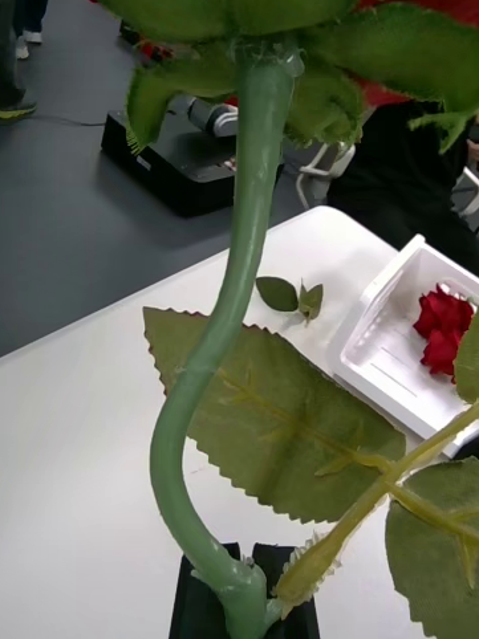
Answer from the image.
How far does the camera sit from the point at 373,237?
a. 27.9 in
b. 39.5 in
b. 39.5 in

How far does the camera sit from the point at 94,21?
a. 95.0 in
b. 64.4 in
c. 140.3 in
c. 140.3 in

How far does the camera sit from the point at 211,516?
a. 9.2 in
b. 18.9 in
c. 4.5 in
b. 18.9 in

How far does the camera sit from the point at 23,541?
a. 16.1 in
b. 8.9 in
a. 16.1 in

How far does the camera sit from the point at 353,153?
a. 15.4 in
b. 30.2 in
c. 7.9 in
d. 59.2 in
d. 59.2 in

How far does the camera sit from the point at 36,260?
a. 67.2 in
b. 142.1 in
a. 67.2 in

